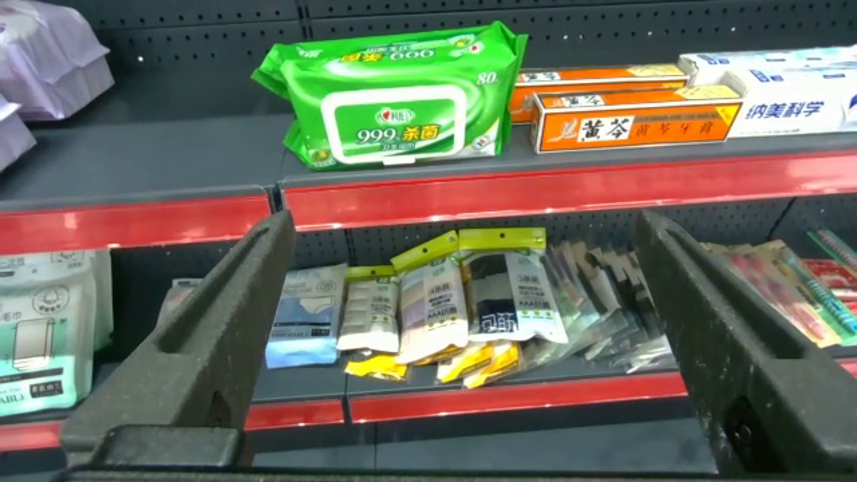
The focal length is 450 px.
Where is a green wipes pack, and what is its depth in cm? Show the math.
Pixel: (397, 95)
Endpoints: (387, 36), (400, 164)
Size in pixels = √((400 − 387)² + (164 − 36)²) = 129 px
True size ≈ 10.5 cm
Distance from the camera = focal length × true size ÷ size in pixels = 450 × 10.5 ÷ 129 = 36.6 cm
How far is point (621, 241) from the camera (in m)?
0.866
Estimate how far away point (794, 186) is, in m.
0.434
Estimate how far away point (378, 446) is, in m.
0.936
